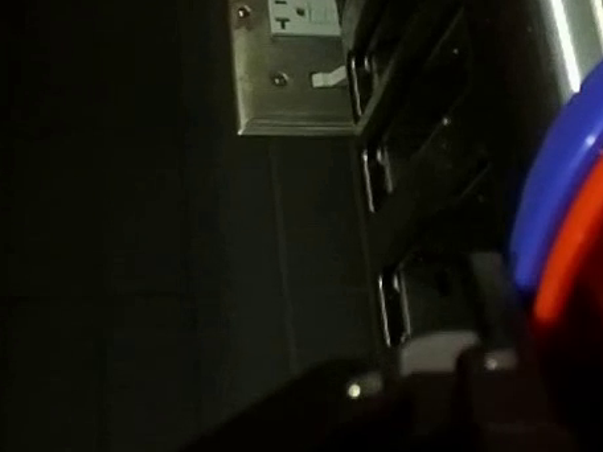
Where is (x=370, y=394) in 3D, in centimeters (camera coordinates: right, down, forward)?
(0.8, 2.1, 11.8)

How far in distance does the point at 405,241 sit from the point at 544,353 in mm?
285

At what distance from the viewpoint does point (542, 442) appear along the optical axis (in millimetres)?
102

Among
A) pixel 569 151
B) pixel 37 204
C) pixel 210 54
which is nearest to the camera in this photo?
pixel 569 151

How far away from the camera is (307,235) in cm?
52.6

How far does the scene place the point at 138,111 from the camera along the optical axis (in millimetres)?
533

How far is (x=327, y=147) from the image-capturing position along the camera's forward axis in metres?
0.549

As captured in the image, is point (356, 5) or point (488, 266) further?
point (356, 5)

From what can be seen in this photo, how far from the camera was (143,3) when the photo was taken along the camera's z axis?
0.561 m

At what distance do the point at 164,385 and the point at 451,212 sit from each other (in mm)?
178

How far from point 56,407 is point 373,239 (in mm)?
170

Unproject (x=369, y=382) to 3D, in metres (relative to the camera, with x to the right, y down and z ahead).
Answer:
(0.008, 0.019, 0.120)

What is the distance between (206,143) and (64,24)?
0.104m

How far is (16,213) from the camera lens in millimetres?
496

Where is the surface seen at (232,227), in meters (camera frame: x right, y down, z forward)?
(-0.037, 0.001, 0.518)

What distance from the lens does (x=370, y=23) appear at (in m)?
0.482

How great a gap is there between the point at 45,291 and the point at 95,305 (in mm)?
25

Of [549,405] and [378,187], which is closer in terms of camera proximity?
[549,405]

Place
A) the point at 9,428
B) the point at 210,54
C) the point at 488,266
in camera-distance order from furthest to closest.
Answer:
1. the point at 210,54
2. the point at 9,428
3. the point at 488,266

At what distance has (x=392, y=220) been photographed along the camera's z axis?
1.445 ft

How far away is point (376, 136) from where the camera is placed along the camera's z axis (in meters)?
0.479

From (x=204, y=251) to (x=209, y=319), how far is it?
3.7 centimetres

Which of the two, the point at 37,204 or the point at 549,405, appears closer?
the point at 549,405
